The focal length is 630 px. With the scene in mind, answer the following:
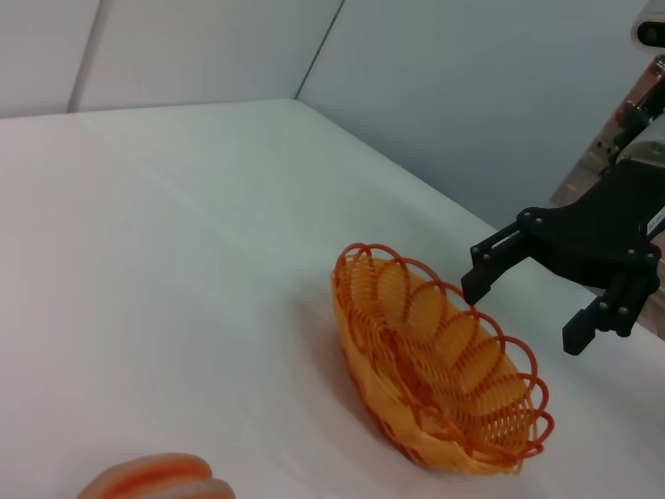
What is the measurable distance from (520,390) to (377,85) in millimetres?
500

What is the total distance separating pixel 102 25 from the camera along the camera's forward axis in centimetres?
47.1

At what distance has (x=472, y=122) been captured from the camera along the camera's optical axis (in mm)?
763

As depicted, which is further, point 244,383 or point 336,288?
point 336,288

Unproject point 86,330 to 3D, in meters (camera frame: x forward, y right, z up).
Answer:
(0.316, -0.118, -0.038)

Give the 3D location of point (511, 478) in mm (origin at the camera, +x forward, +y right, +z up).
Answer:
(382, 111, -135)

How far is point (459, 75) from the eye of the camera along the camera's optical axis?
0.75 meters

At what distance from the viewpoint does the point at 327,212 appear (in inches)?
22.70

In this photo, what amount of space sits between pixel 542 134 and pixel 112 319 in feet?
1.88

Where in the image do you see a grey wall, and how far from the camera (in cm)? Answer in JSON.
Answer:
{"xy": [468, 94], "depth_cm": 75.3}

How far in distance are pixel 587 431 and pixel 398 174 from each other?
39.2 centimetres

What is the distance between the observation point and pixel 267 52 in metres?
0.69

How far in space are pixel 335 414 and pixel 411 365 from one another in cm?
7.1

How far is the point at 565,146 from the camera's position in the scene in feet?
2.42

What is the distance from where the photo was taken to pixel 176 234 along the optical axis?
426mm

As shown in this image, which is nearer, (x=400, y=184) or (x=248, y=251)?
(x=248, y=251)

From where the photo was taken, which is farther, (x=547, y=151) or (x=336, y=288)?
(x=547, y=151)

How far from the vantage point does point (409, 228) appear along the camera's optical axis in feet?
2.11

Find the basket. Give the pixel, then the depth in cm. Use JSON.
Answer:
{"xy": [436, 364], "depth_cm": 41.3}
